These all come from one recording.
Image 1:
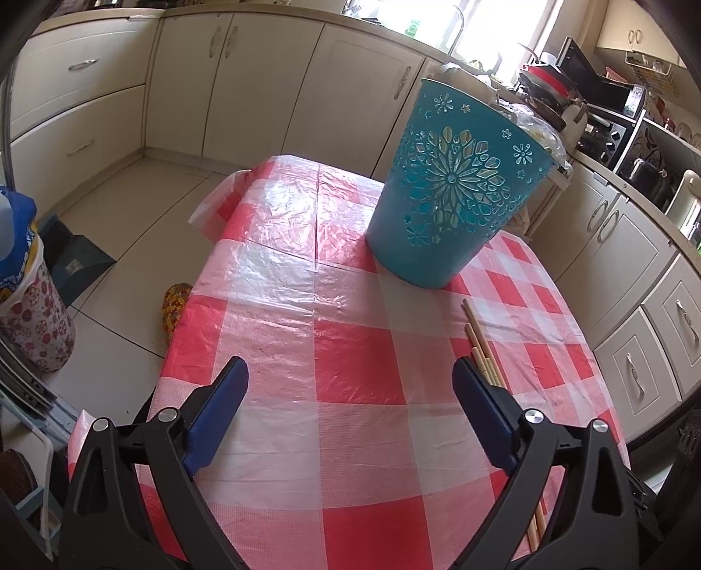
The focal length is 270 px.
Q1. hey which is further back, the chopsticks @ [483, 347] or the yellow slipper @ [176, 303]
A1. The yellow slipper

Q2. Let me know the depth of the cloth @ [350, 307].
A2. 19.7 cm

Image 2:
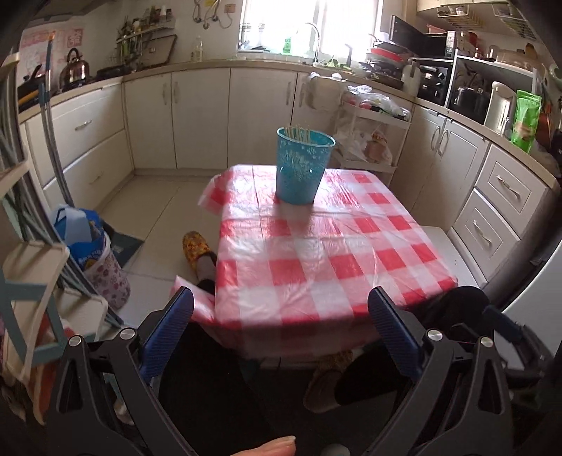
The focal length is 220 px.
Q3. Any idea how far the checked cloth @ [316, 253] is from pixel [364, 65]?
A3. 135.3 cm

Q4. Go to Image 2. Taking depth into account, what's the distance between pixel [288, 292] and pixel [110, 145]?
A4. 141.7 cm

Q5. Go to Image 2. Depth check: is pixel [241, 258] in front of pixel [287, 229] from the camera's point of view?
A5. Yep

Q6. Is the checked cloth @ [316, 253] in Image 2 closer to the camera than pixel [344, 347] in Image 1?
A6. Nope

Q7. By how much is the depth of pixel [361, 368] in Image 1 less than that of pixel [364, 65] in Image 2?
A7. 86.6 cm

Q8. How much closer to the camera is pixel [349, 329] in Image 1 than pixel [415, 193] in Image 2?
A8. 95.8 cm

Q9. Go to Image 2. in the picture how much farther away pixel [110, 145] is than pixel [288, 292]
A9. 65.5 cm

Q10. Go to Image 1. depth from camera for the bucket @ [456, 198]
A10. 18.1 cm

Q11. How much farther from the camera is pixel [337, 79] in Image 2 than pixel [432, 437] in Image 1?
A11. 77.1 cm

